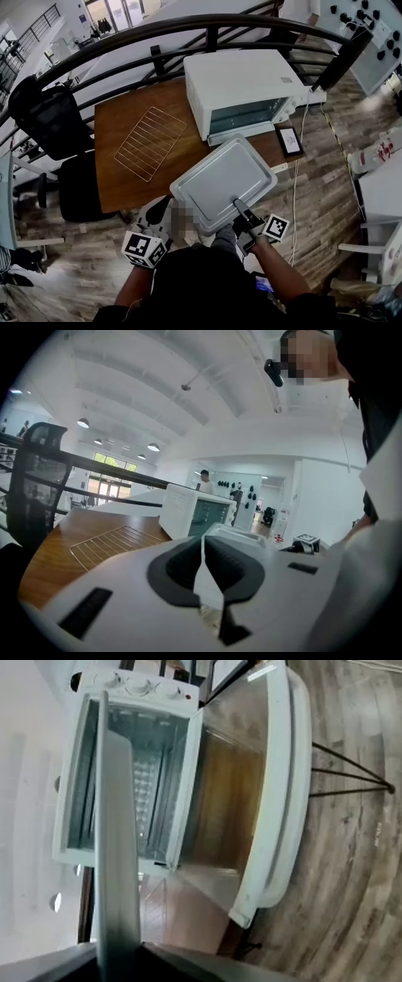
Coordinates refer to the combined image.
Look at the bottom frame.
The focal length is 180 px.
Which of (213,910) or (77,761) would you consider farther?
(77,761)

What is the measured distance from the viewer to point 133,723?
1.371 ft

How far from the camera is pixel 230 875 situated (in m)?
0.24

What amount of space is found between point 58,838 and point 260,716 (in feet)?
1.25

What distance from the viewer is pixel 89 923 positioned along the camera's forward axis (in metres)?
0.78

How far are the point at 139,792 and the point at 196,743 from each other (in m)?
0.28

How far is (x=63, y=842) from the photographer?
28.0cm

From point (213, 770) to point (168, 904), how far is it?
12.32 inches

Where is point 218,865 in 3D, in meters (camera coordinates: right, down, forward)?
(0.027, 0.062, 0.269)

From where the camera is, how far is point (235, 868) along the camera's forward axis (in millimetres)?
237

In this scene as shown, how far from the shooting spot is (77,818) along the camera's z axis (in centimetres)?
33.2

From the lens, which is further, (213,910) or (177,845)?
(177,845)

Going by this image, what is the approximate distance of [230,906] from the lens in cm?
22.3

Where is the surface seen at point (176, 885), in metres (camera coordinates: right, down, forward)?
(-0.051, 0.143, 0.401)

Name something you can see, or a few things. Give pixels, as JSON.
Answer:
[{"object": "tray", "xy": [113, 910]}]

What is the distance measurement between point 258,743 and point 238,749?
0.137ft

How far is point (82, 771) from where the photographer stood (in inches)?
12.86

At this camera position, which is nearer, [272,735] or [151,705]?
[272,735]
